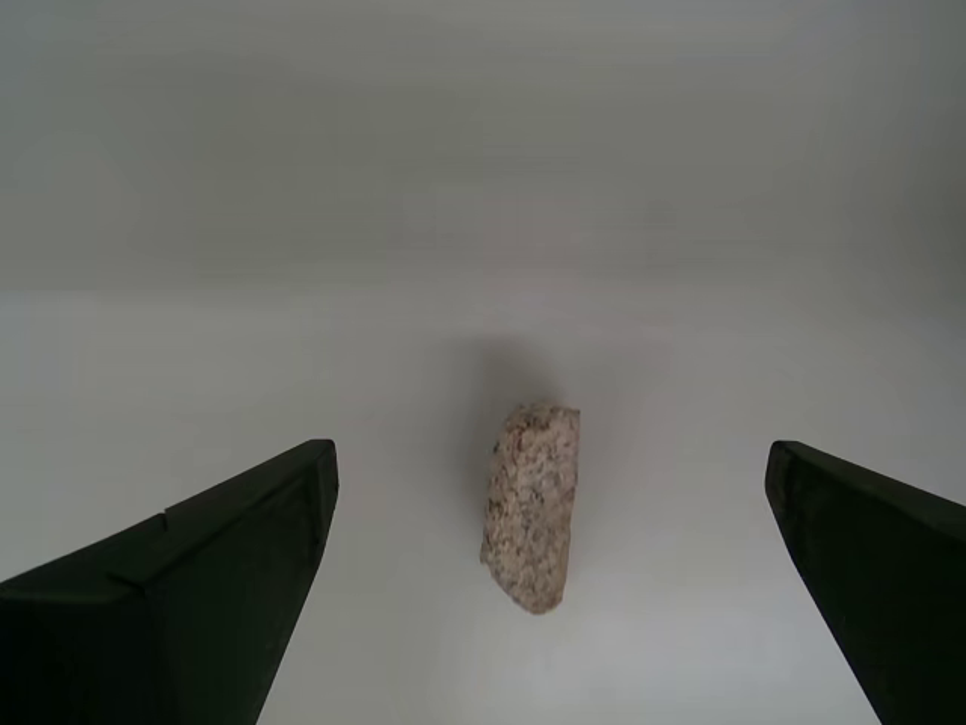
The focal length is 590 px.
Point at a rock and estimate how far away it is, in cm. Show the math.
Pixel: (532, 503)
Opposite edges: (519, 604), (541, 403)
Span in pixels = √((541 - 519)² + (604 - 403)²) = 202 px
Physical span ≈ 6.0 cm
Distance from the camera = focal length · physical span / span in pixels = 590 · 6.0 / 202 = 17.5 cm
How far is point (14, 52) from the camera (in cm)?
18.1
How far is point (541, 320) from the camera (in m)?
0.200
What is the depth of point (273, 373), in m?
0.194
